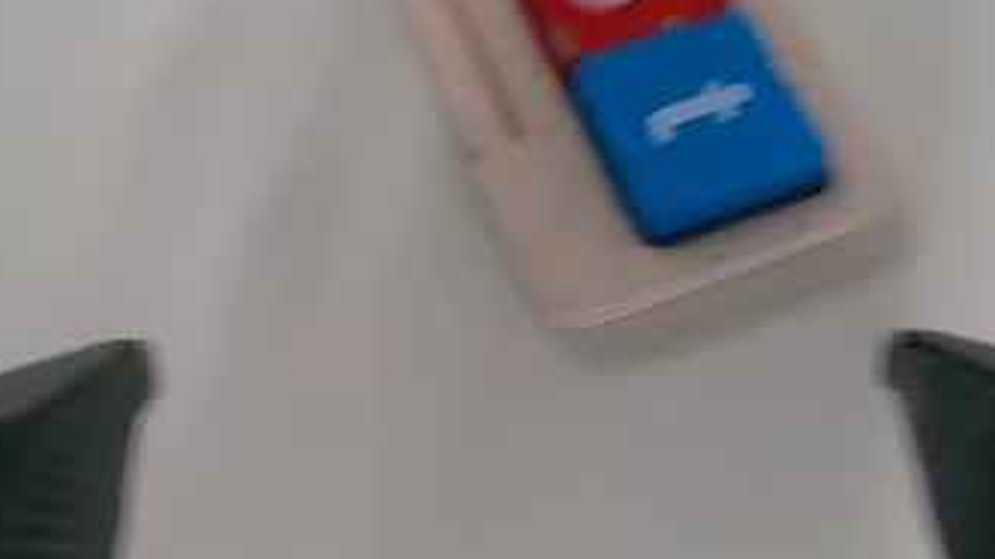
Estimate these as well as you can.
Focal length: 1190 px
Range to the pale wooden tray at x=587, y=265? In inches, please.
7.2 inches

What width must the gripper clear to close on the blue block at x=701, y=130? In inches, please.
1.2 inches

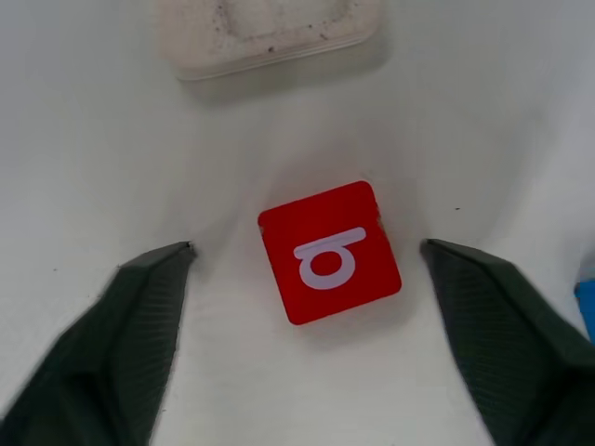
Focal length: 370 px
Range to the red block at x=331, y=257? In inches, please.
3.6 inches

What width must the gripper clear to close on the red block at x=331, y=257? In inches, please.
1.2 inches

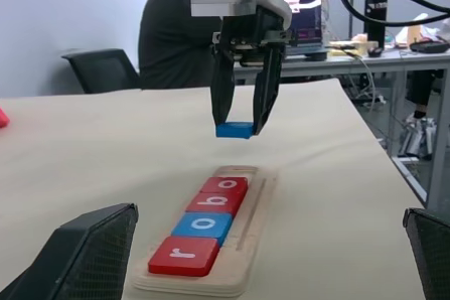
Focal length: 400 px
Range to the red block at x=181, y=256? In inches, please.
7.8 inches

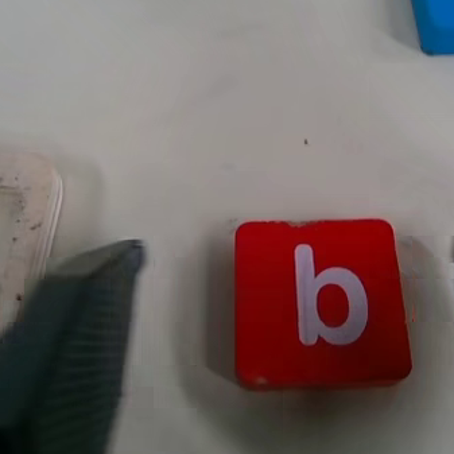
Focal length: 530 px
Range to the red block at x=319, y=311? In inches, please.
3.8 inches

